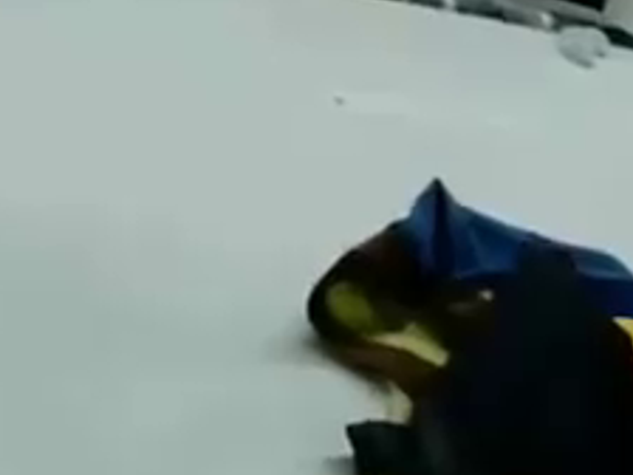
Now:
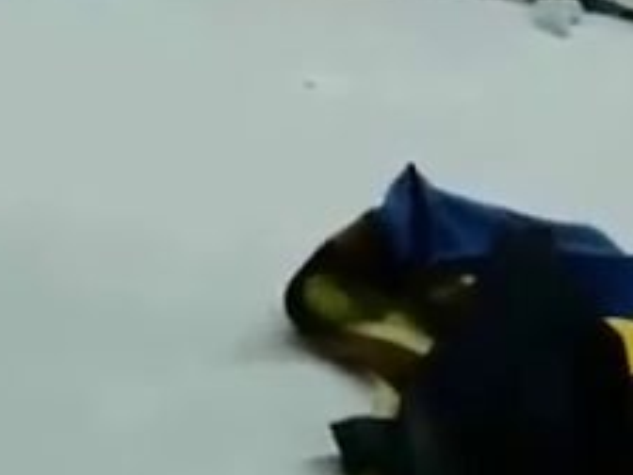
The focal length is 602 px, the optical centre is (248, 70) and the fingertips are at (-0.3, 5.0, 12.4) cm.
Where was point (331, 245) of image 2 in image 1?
[356, 254]
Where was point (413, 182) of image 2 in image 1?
[439, 198]
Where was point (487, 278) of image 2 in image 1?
[506, 293]
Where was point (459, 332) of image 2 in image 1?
[475, 344]
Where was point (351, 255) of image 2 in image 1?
[376, 265]
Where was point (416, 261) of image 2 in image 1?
[439, 275]
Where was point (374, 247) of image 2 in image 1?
[398, 258]
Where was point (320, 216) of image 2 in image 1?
[343, 228]
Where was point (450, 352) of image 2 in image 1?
[466, 363]
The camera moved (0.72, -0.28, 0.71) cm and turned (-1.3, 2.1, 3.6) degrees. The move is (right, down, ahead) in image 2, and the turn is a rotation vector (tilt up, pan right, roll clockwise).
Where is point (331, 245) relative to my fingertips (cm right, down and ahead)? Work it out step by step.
Match in image 1: (356, 254)
Lens distortion: too large to triangulate
Estimated depth ~ 23.8 cm
Right of the camera ~ 3.4 cm
Down from the camera ~ 7.2 cm
Offset = (right, down, depth) - fingertips = (3.4, 7.2, 23.8) - (-0.3, 5.0, 12.4) = (3.7, 2.2, 11.4) cm
Between the fingers? no
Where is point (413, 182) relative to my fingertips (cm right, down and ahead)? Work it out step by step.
Match in image 1: (439, 198)
Lens distortion: too large to triangulate
Estimated depth ~ 26.0 cm
Right of the camera ~ 7.5 cm
Down from the camera ~ 5.0 cm
Offset = (right, down, depth) - fingertips = (7.5, 5.0, 26.0) - (-0.3, 5.0, 12.4) = (7.8, 0.0, 13.6) cm
Between the fingers? no
